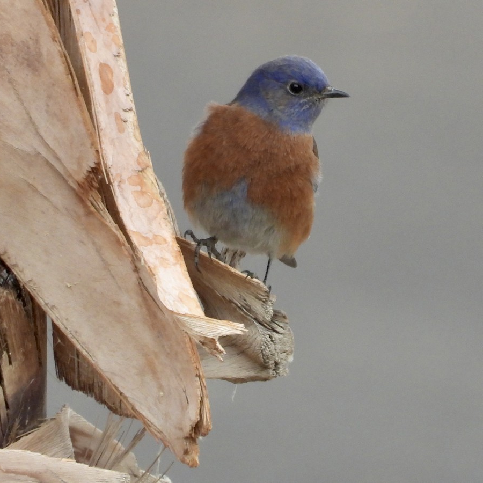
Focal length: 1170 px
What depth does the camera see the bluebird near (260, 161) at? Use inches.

about 20.0 inches

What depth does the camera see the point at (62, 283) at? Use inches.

about 13.1 inches

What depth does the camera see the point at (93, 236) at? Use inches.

about 13.0 inches

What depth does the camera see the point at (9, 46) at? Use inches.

about 13.0 inches

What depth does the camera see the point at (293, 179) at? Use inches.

about 20.2 inches

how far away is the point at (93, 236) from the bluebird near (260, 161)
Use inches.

about 7.5 inches

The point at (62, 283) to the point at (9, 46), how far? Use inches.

about 2.7 inches

